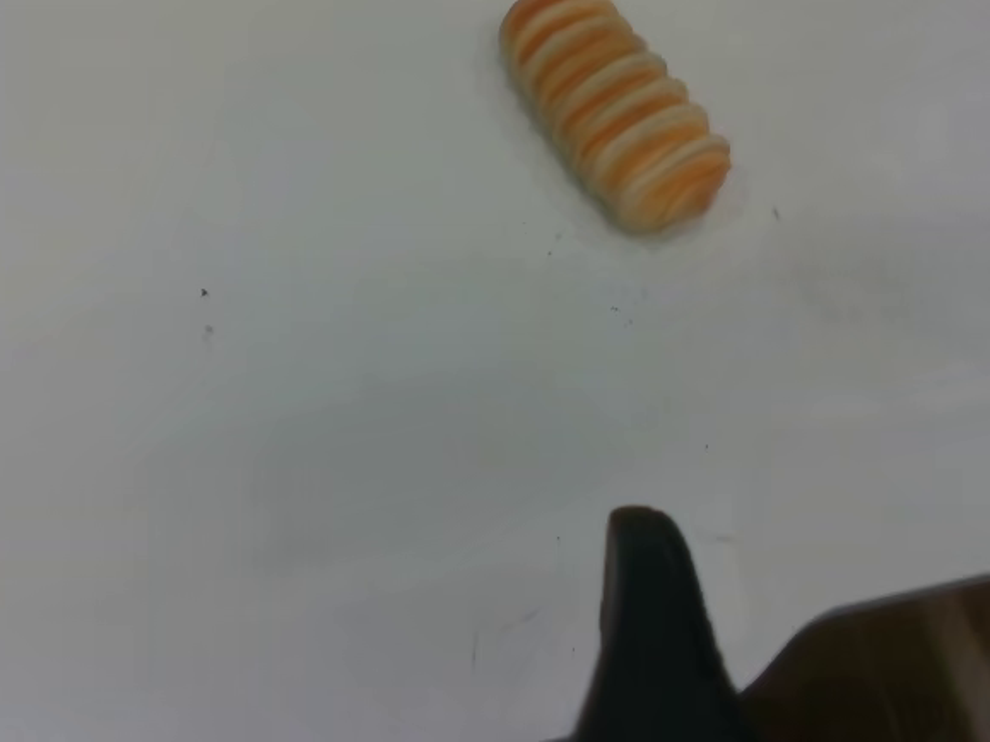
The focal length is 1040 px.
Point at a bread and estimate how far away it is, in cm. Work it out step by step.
Position in the image: (623, 122)
Endpoints: (560, 146), (665, 64)
Size in the image = √((665 − 560)² + (146 − 64)²) = 133 px
Real size ≈ 6.2 cm
Depth = focal length × real size / size in the image = 1040 × 6.2 / 133 = 48.5 cm
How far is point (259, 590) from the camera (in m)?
0.43
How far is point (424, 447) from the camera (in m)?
0.45
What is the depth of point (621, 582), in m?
0.10
